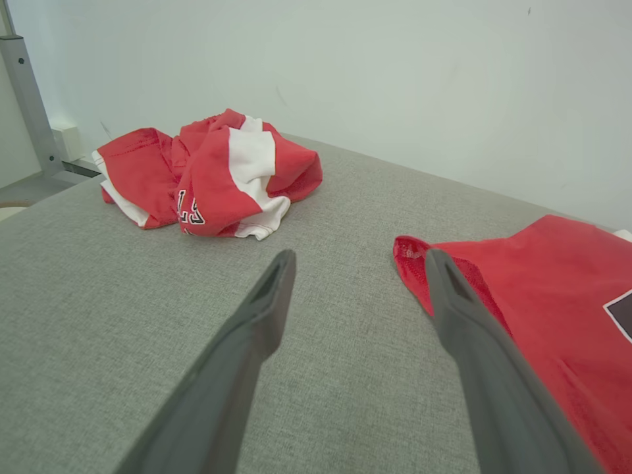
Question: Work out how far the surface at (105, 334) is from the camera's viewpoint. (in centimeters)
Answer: 20.6cm.

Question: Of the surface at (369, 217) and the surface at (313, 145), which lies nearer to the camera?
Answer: The surface at (369, 217).

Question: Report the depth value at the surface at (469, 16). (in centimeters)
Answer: 49.3cm.

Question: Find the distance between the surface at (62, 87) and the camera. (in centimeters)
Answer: 82.5cm.

